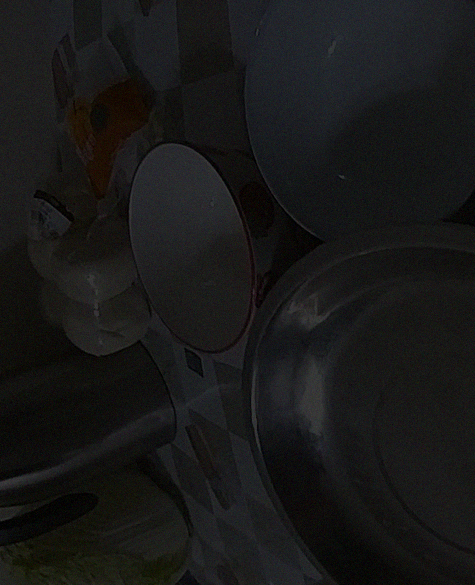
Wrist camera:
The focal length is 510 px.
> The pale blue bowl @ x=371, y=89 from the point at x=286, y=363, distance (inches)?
5.4 inches.
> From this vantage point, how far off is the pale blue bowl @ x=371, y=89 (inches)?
7.9 inches.
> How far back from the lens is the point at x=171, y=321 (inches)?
11.9 inches.
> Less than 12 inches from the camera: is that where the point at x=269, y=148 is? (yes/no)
Yes.
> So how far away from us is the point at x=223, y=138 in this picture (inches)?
12.2 inches.
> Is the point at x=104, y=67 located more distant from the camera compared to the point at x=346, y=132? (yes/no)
Yes.
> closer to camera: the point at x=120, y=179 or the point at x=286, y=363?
The point at x=286, y=363.
